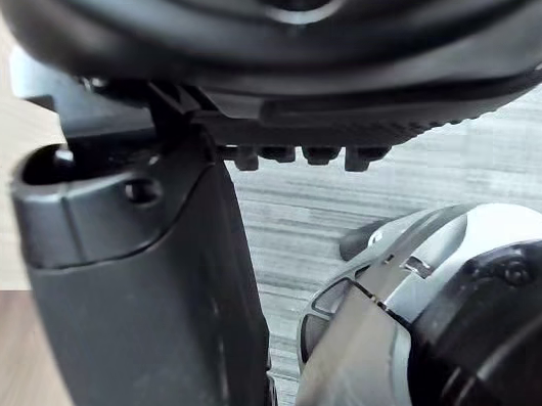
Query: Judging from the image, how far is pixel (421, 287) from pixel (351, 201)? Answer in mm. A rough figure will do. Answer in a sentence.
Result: The vector from pixel (421, 287) to pixel (351, 201) has a length of 475 mm.
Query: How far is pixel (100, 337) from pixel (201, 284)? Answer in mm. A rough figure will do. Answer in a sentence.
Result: A string stretched from pixel (100, 337) to pixel (201, 284) would measure 20 mm.
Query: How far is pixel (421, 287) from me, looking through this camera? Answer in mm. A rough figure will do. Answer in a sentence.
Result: Pixel (421, 287) is at a depth of 85 mm.
